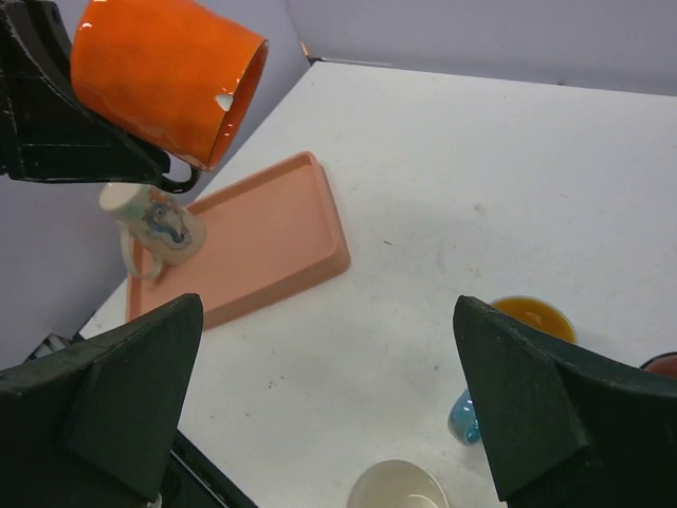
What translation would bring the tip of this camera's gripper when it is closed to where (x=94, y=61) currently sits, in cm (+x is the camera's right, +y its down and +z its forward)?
(-11.9, -11.5, 5.8)

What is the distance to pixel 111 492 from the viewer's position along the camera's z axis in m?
0.089

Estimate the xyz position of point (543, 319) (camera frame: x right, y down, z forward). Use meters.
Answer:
(0.173, 0.056, 0.346)

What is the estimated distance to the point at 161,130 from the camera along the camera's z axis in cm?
22.7

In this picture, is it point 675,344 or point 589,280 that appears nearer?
point 675,344

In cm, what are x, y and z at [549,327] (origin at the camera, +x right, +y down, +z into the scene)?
(17.7, 6.2, 34.4)

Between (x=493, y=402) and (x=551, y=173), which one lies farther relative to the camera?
(x=551, y=173)

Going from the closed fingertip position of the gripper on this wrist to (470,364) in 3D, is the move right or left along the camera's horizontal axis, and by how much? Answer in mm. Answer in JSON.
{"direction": "right", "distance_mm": 45}

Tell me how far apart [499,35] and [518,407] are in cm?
69.0

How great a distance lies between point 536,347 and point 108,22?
0.236 metres

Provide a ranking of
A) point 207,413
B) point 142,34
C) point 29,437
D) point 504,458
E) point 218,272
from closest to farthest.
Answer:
1. point 29,437
2. point 504,458
3. point 142,34
4. point 207,413
5. point 218,272

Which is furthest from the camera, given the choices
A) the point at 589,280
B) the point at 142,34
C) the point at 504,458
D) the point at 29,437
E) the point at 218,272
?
the point at 218,272

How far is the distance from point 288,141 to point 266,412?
0.483 meters

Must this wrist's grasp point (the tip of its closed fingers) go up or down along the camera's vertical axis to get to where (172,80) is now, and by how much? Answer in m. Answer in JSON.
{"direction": "up", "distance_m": 0.107}

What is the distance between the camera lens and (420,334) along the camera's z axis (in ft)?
1.577

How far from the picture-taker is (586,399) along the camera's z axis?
0.239 ft

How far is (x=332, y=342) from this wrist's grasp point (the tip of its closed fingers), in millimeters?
374

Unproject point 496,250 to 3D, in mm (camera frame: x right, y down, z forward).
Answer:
(196, -3, 508)

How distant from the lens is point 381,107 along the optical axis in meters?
0.738

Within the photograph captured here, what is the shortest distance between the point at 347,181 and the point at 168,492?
47.8 cm

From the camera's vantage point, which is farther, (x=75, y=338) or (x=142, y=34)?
(x=75, y=338)

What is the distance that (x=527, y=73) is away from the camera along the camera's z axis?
0.665m

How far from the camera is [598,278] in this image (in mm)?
449

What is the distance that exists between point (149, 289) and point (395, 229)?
0.392 meters

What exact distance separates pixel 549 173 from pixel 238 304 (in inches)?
17.62

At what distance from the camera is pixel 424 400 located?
0.438 m

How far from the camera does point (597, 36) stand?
563 millimetres
